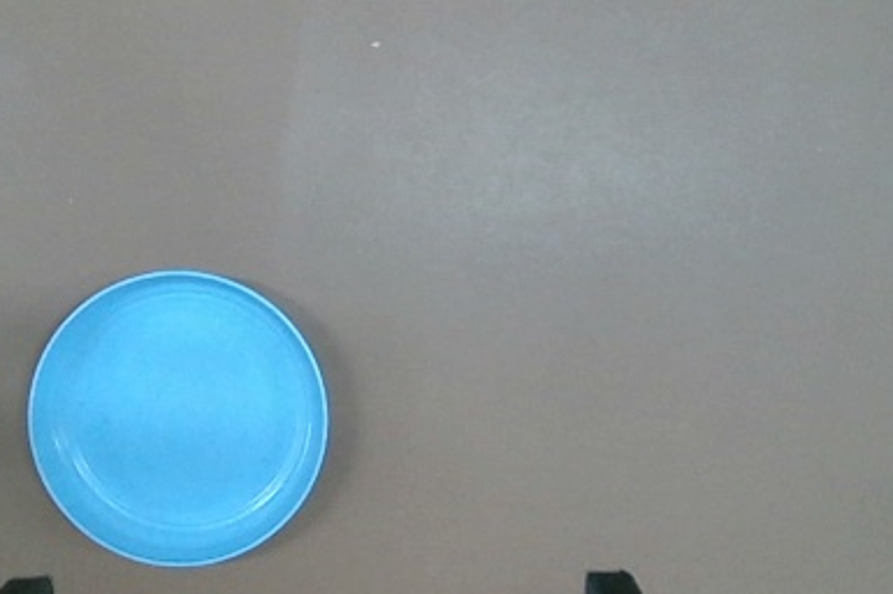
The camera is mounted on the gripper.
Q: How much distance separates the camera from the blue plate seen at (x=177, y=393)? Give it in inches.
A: about 23.8in
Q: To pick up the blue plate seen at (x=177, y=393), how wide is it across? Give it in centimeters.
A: about 19.7cm
